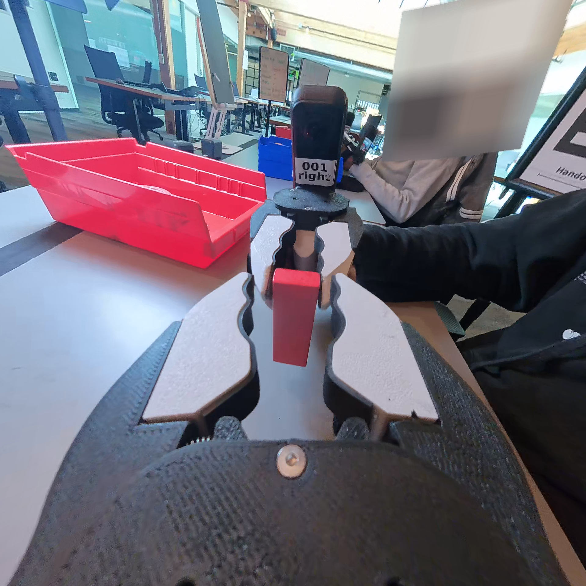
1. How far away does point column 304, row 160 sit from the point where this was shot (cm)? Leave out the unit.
23.0
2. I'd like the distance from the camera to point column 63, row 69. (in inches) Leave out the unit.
169.1
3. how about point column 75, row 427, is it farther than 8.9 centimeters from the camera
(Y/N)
Y
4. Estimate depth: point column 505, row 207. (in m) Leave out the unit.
0.655
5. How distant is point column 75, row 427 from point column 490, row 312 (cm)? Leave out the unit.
220.9
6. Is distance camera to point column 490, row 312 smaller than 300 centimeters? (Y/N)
Y
